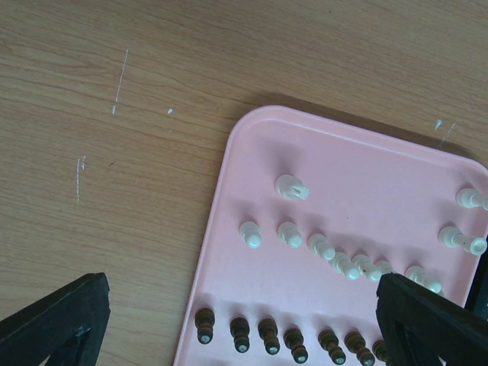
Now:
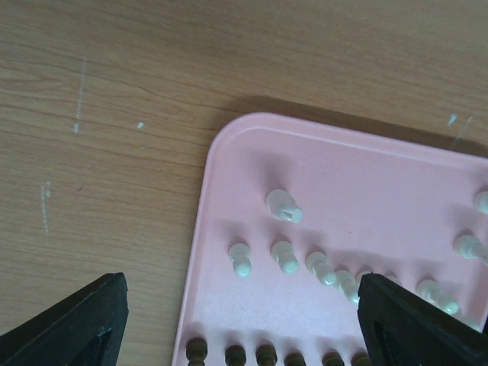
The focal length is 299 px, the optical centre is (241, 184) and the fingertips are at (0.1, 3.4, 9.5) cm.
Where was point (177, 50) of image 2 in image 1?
[206, 49]
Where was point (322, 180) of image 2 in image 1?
[325, 169]
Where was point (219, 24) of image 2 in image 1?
[243, 29]
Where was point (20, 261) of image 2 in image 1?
[51, 226]
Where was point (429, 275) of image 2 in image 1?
[417, 262]
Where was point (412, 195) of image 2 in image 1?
[403, 188]
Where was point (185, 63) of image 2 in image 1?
[213, 61]
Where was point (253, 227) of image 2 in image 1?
[263, 207]
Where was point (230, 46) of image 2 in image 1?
[252, 49]
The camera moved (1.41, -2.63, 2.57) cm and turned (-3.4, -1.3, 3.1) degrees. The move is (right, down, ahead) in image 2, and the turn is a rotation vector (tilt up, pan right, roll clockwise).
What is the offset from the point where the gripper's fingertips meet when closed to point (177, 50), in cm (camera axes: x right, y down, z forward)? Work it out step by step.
In image 1: (206, 49)
Lens distortion: small
Corrected for the turn = (206, 49) rotated by (3.4, 1.3, -3.1) degrees = (204, 29)
Parallax in x = 204 − 177 = 27 px
Pixels from centre = 204 − 241 = -37 px
Depth = (focal length × move right − pixels from centre × move ahead) / parallax = (299 × 1.41 − (-37) × 2.57) / 27 = (421.59 − (-95.09)) / 27 = 516.68 / 27 = 19.1 cm
Right of the camera = (x − centre x) × depth / focal length = (177 − 241) × 19.1 / 299 = -4.1 cm
Down from the camera = (y − centre y) × depth / focal length = (50 − 184) × 19.1 / 299 = -8.6 cm
From the fingertips = (right, down, depth) − fingertips = (-4.1, -8.6, 19.1) − (0.1, 3.4, 9.5) = (-4.2, -12.0, 9.6) cm
Would the fingertips close on that exact spot? no
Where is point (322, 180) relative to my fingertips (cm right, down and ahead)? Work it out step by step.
In image 1: (325, 169)
Lens distortion: small
Corrected for the turn = (325, 169) rotated by (3.4, 1.3, -3.1) degrees = (331, 146)
Parallax in y = 146 − 180 = -34 px
Pixels from centre = 146 − 184 = -38 px
Depth = (focal length × move down − pixels from centre × move ahead) / parallax = (299 × (-2.63) − (-38) × 2.57) / (-34) = (-786.37 − (-97.66)) / (-34) = -688.71 / (-34) = 20.3 cm
Right of the camera = (x − centre x) × depth / focal length = (322 − 241) × 20.3 / 299 = 5.5 cm
Down from the camera = (y − centre y) × depth / focal length = (180 − 184) × 20.3 / 299 = -0.3 cm
From the fingertips = (right, down, depth) − fingertips = (5.5, -0.3, 20.3) − (0.1, 3.4, 9.5) = (5.4, -3.7, 10.8) cm
Would the fingertips close on that exact spot? no
